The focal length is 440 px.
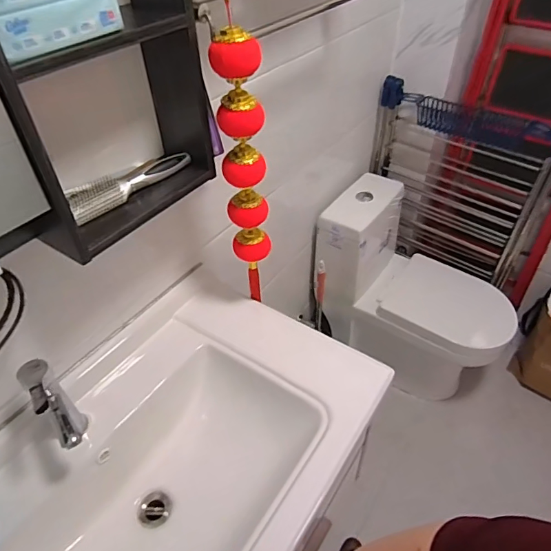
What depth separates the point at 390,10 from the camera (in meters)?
1.296

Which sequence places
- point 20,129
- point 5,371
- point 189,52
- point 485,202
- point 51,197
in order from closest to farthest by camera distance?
point 20,129, point 51,197, point 189,52, point 5,371, point 485,202

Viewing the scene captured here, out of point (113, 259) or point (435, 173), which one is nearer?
point (113, 259)

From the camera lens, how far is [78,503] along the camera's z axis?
2.335ft

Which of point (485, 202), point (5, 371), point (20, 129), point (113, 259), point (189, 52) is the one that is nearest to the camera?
point (20, 129)

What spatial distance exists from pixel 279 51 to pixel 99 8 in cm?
64.7

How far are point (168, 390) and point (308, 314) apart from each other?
796mm

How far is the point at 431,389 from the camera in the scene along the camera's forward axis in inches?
62.27

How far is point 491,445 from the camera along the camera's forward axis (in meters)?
1.541

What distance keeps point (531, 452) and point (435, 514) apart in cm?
40.7

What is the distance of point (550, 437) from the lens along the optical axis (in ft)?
4.962

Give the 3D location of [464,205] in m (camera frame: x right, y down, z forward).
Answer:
(0.638, -0.235, 1.464)

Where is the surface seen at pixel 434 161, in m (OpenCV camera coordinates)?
(0.540, -0.384, 1.474)

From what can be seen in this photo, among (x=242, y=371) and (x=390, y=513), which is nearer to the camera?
(x=242, y=371)

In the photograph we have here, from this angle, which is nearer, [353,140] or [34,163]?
[34,163]

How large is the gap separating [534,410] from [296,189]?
1.149 m

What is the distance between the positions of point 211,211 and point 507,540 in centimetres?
82.7

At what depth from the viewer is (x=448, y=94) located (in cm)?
145.2

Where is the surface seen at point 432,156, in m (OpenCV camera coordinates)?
(0.529, -0.402, 1.469)

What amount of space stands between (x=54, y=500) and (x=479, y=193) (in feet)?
4.478

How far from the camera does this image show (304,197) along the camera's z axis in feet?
4.676

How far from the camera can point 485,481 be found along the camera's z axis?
150.8 cm

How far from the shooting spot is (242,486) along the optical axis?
0.848 m
